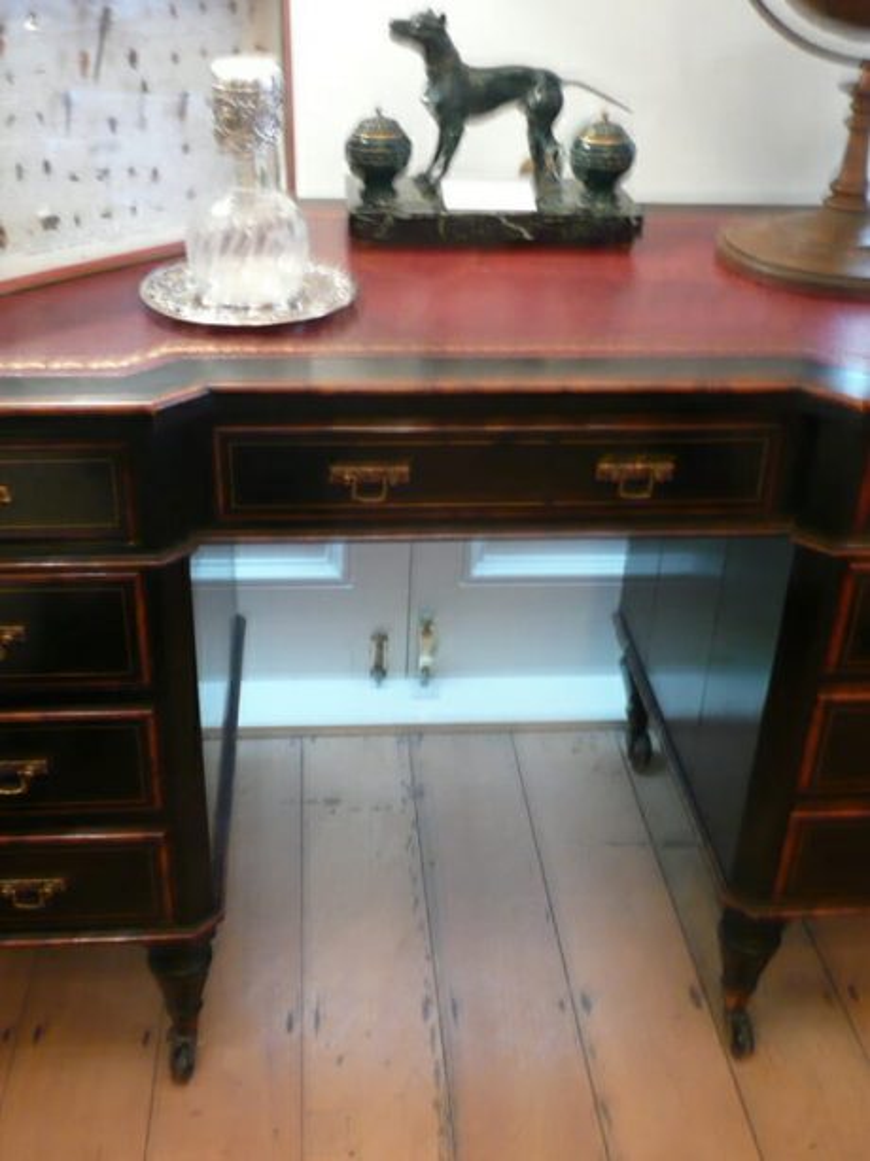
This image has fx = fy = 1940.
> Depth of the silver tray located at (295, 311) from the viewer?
Roughly 6.8 ft.
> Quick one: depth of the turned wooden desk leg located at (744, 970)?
Roughly 7.8 ft.
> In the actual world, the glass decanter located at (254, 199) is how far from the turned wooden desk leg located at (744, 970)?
Roughly 3.6 ft.
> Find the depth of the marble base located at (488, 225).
Roughly 7.5 ft.
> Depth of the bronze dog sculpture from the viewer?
Roughly 7.5 ft.
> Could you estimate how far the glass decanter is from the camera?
Roughly 6.8 ft.
